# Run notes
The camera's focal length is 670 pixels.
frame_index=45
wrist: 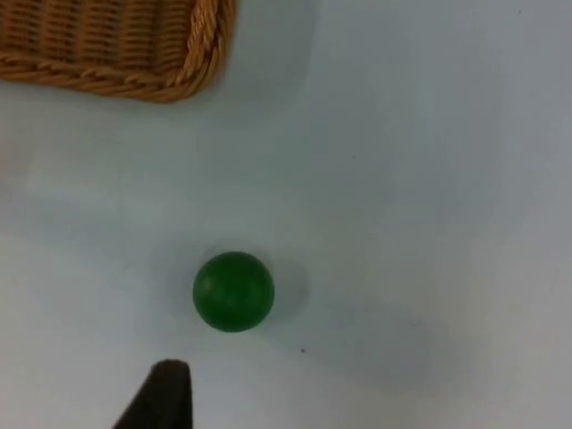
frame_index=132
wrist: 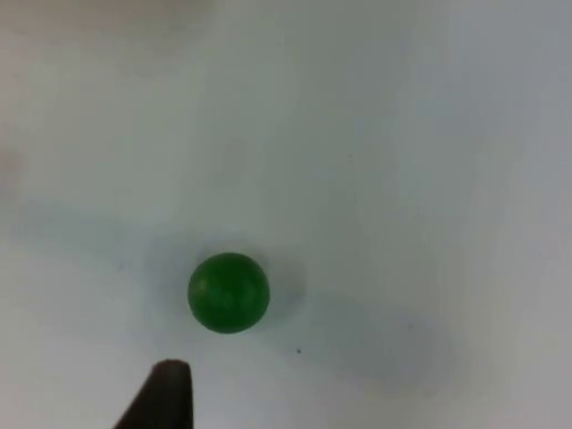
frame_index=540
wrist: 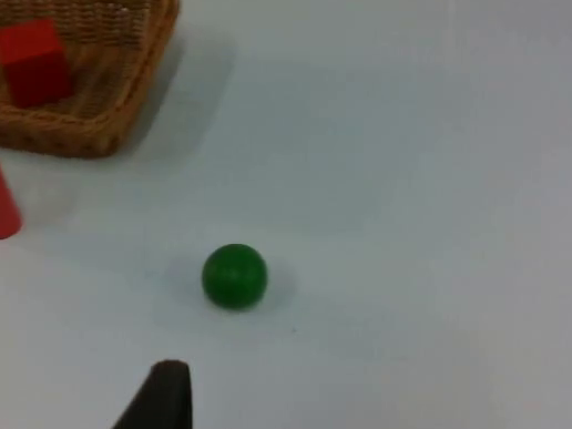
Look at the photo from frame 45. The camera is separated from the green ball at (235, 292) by 35 cm.
